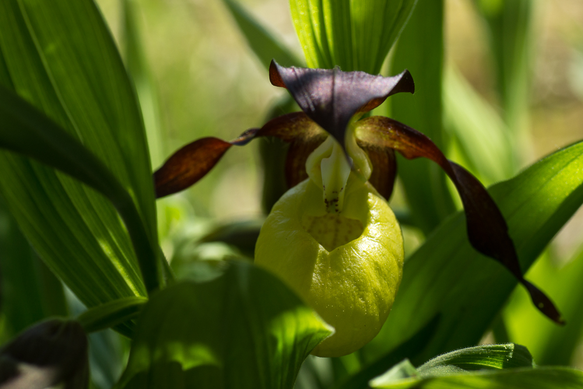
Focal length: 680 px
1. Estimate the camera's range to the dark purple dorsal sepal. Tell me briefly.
0.107m.
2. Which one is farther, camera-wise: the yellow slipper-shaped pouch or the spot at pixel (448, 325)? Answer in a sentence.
The more distant is the spot at pixel (448, 325).
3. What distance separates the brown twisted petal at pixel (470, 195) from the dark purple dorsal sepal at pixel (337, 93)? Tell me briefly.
~0.040m
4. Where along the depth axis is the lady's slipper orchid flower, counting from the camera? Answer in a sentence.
It's roughly 0.142m from the lens.
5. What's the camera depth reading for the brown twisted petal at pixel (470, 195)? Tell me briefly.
About 0.132m from the camera.
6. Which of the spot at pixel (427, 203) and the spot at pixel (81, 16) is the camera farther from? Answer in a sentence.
It would be the spot at pixel (427, 203).
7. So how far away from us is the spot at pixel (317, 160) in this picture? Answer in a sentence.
That's 0.141m.
